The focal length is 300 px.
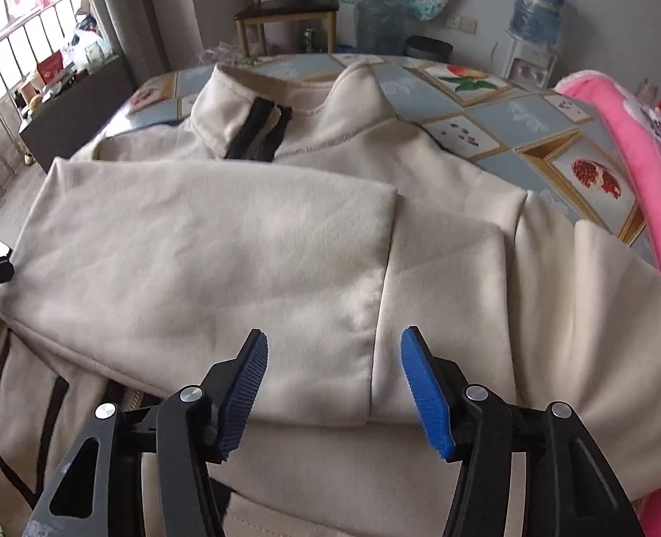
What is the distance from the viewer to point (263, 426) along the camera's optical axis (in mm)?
114

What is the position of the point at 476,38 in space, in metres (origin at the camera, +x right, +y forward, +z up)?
(0.771, 1.104, 1.218)

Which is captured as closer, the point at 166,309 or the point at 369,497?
the point at 369,497

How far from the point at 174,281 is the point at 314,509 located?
0.398ft

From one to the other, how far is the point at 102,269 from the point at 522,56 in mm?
1700

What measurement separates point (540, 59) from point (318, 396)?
1695mm

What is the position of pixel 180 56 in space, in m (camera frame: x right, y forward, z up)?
(-0.763, 1.093, 1.060)

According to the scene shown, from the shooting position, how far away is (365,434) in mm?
113

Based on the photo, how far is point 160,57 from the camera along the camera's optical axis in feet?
3.63

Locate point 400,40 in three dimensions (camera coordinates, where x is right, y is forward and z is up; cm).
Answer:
(37.2, 124.2, 122.2)

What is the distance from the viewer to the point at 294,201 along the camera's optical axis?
15.1 cm

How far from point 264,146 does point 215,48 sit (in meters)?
1.52

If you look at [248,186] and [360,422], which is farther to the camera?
[248,186]

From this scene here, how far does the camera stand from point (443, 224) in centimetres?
14.6

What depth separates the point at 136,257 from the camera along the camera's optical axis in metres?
0.14

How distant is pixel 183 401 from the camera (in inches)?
2.57

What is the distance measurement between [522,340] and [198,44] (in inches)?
64.85

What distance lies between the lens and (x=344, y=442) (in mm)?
110

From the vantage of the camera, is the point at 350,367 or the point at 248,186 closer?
the point at 350,367

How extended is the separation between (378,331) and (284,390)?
4.6cm

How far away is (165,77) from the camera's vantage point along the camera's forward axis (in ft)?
1.00
